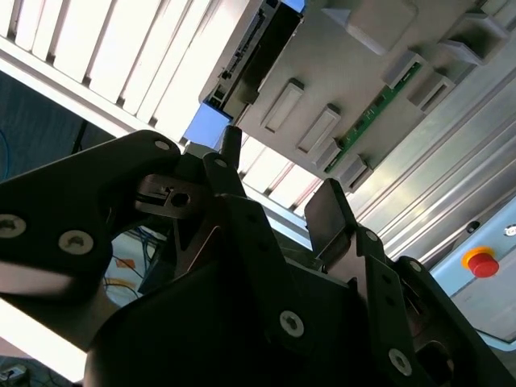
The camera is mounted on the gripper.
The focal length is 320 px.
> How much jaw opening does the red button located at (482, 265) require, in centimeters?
2.8
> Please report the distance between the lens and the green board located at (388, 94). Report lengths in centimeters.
30.6
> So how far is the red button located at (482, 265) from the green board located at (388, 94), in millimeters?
231
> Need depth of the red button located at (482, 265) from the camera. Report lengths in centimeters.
36.5
